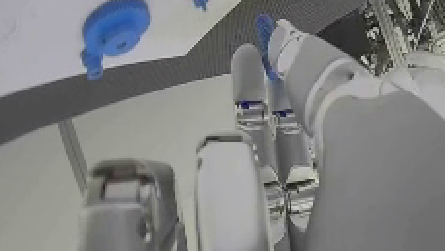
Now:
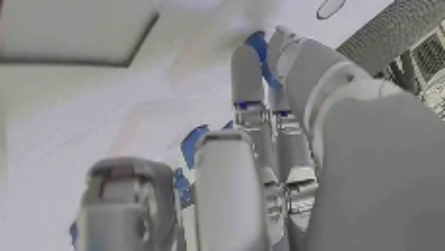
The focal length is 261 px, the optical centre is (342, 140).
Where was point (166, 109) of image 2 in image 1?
out of view
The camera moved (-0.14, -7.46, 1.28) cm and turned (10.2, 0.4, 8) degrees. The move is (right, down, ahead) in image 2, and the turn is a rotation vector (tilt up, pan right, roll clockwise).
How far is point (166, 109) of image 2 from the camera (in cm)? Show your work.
In image 1: out of view, so can't triangulate
Depth ~ 12.5 cm
